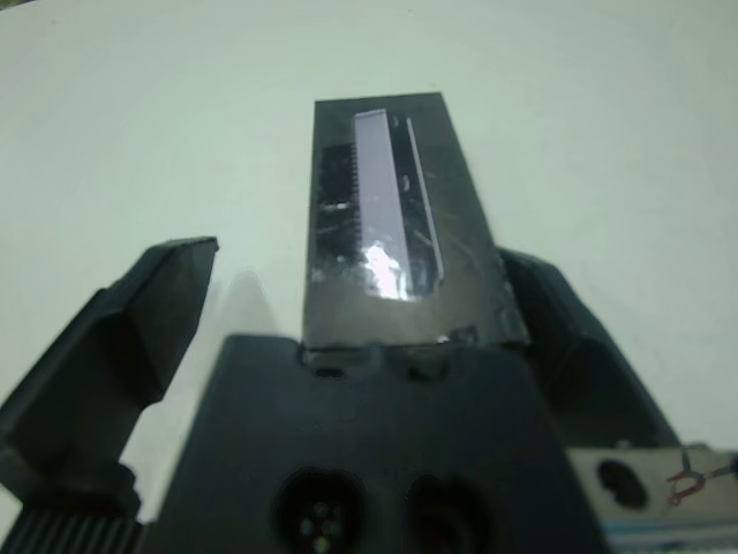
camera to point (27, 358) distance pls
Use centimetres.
approx. 14.5 centimetres
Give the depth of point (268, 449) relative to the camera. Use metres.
approx. 0.043 metres
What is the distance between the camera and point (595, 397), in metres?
approx. 0.069 metres
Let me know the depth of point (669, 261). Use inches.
approx. 6.0 inches
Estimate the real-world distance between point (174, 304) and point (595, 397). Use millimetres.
approx. 100 millimetres
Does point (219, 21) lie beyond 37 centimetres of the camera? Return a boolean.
false
